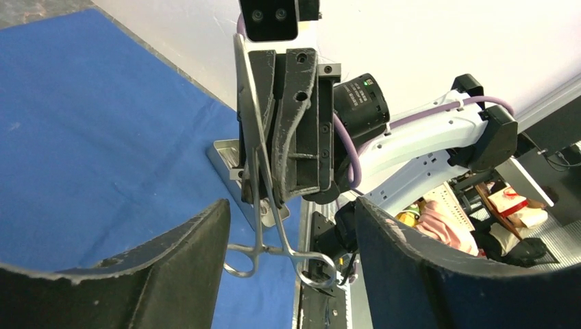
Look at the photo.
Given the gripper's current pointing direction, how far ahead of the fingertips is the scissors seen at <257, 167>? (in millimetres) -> Still 8 mm.
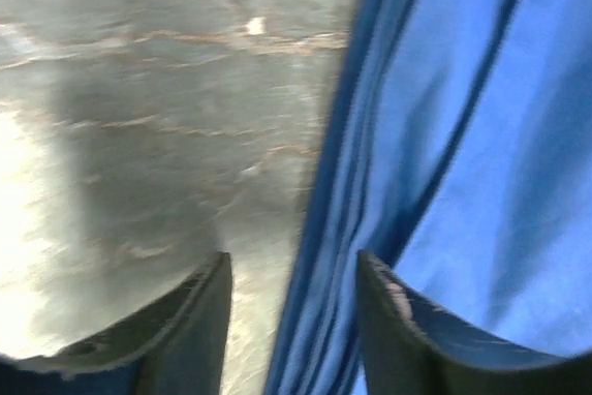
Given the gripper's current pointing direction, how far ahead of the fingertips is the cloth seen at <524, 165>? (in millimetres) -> Still 34 mm.
